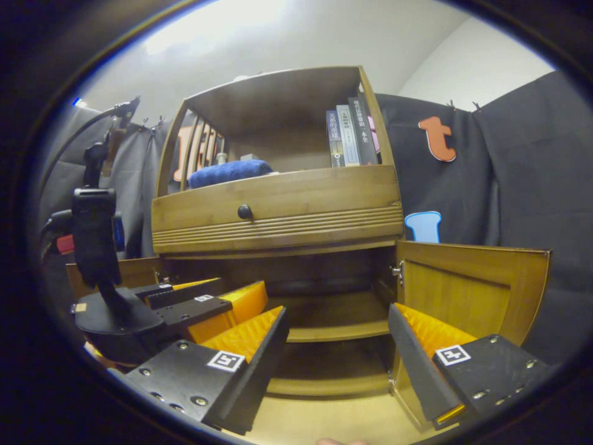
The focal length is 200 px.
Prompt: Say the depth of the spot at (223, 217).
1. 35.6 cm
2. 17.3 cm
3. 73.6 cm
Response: 1

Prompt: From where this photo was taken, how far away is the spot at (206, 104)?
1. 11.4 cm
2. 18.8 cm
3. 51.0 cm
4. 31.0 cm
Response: 3

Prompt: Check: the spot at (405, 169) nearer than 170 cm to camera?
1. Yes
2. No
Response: 1

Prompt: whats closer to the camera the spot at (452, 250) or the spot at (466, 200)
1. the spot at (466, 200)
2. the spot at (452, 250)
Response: 2

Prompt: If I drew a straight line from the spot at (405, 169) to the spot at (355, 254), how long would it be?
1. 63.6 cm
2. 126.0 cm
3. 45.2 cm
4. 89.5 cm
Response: 3

